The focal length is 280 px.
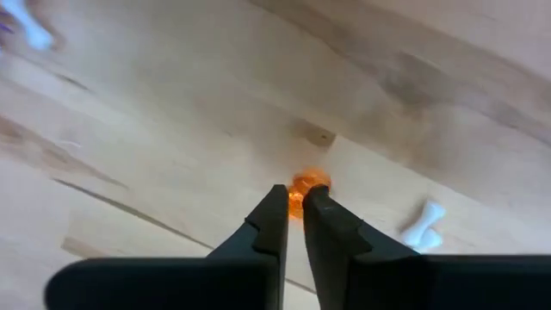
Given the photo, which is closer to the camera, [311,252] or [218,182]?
[311,252]

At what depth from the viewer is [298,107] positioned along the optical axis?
0.128m

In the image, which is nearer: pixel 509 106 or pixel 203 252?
pixel 509 106

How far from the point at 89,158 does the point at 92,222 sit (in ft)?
0.127

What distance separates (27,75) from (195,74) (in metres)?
0.083

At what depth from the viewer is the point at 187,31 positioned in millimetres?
122

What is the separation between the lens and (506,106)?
0.395 feet

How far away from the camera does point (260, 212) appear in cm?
8.0

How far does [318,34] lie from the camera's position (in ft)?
0.388

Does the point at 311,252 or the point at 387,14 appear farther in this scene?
the point at 387,14

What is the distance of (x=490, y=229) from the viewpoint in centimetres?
13.8

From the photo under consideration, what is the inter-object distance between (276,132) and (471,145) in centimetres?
9.0

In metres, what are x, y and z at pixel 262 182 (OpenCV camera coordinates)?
(-0.006, 0.015, 0.141)

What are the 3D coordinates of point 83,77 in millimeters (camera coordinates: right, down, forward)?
(-90, -36, 132)

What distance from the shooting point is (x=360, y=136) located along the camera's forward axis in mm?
130

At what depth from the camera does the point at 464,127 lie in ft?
0.409

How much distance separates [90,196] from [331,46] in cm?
14.7

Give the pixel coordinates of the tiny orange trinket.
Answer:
(303,184)

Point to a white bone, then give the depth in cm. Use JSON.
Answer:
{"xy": [423, 226], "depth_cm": 14.0}
